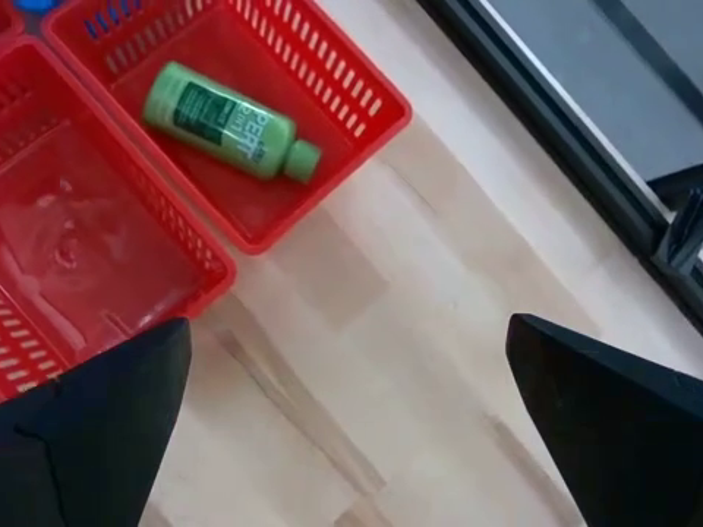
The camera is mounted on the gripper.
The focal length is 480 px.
Q: Which way, left or right, is the correct direction to pan the camera to centre the green bottle located at (195,109)?
A: left
Q: If the camera swivels sideways, in which direction, left or right, does the green bottle located at (195,109) get centred before it is lost?
A: left
